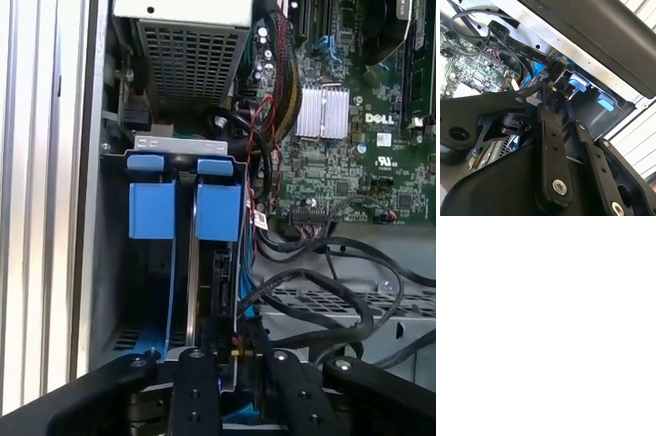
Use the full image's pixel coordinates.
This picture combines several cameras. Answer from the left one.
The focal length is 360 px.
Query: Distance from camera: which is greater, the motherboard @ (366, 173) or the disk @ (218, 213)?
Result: The motherboard is more distant.
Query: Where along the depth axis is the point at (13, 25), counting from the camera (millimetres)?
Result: 311 mm, roughly.
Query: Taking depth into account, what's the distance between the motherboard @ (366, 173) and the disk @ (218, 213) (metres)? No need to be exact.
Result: I'd say 0.20 m.
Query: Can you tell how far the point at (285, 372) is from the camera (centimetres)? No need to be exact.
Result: Roughly 10 cm from the viewpoint.
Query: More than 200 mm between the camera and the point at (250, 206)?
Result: Yes.
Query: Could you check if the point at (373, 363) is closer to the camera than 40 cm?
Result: Yes.
